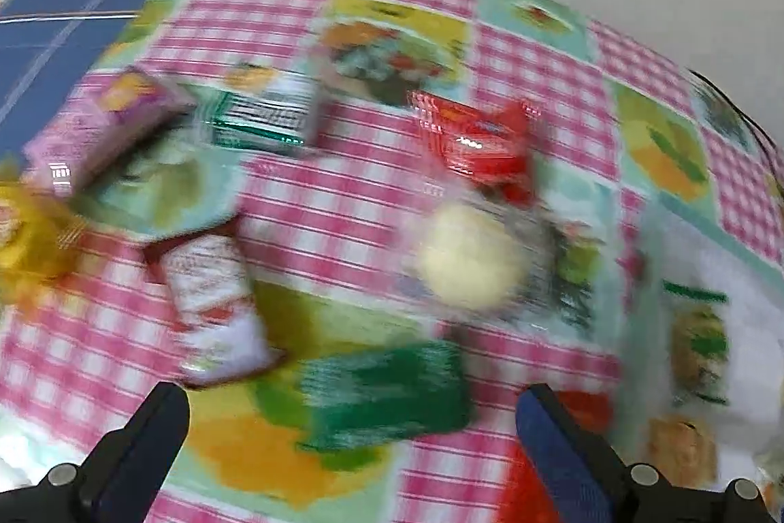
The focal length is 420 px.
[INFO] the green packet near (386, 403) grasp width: 42 millimeters
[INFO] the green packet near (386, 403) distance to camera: 174 millimeters
